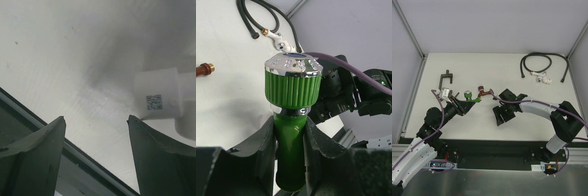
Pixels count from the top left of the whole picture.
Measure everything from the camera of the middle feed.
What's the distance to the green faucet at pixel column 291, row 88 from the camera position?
0.097 meters.
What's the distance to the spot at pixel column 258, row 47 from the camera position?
0.569 meters.
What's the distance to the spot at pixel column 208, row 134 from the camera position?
0.308 meters.
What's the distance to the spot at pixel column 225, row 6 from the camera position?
0.538 meters.
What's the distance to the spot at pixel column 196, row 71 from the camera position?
0.328 meters.
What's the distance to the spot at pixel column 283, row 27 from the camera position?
0.809 meters.
